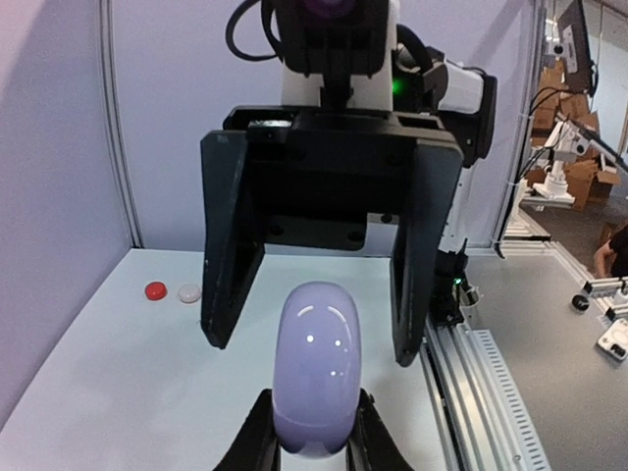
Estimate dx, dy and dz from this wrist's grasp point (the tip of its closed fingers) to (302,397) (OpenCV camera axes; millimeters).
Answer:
(-2, -16, -25)

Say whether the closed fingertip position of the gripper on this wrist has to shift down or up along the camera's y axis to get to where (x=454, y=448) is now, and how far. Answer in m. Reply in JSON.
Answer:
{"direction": "down", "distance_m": 0.259}

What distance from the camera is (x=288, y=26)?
9.8 centimetres

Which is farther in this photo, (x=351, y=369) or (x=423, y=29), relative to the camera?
(x=423, y=29)

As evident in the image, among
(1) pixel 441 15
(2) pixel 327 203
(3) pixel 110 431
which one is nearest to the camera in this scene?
(2) pixel 327 203

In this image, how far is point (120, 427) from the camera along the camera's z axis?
15.25 inches

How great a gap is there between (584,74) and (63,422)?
1.198m

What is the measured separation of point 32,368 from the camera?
1.431ft

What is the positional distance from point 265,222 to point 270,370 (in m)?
0.427

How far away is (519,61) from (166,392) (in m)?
1.002

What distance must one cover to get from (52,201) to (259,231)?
61.3 cm

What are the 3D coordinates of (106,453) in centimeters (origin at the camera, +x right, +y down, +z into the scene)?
(-29.4, 32.0, 34.4)

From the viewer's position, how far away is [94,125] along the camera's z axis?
0.649 m

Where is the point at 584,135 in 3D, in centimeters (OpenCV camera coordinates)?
(63.1, -22.0, 57.4)

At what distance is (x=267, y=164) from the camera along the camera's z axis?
14.6 centimetres

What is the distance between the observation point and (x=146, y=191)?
0.814 metres

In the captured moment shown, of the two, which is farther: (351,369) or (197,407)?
(197,407)

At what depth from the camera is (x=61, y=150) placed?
1.773 ft

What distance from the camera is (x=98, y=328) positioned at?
0.562 metres

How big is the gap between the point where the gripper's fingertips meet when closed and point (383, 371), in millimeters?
475

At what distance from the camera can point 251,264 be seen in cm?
14.6

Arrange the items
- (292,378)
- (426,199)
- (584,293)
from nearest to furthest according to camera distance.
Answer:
(292,378) → (426,199) → (584,293)

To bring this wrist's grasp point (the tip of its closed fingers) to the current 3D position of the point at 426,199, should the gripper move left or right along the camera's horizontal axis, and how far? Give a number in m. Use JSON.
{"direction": "right", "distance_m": 0.040}

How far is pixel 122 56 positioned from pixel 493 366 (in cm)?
103.1

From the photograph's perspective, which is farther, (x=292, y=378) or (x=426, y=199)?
(x=426, y=199)

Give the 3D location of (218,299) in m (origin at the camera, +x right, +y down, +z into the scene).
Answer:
(-0.031, 0.023, 0.106)

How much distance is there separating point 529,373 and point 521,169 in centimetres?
51.7
